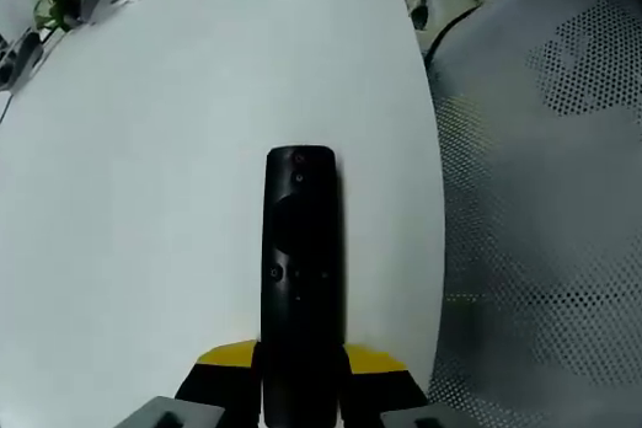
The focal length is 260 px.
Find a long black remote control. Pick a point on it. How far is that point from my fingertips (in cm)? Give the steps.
Where the fingertips would meet: at (298, 315), depth ~ 12.4 cm
Long black remote control: at (303, 314), depth ~ 10.8 cm
Forward = object depth - fingertip depth = 10.8 - 12.4 = -1.6 cm
Right of the fingertips ~ 0.2 cm
Down from the fingertips ~ -0.7 cm
Total distance = sqrt(forward**2 + right**2 + down**2) = sqrt((-1.6)**2 + 0.2**2 + (-0.7)**2) = 1.8 cm
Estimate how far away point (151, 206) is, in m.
0.142
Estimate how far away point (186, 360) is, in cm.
11.7
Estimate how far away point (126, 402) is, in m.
0.107
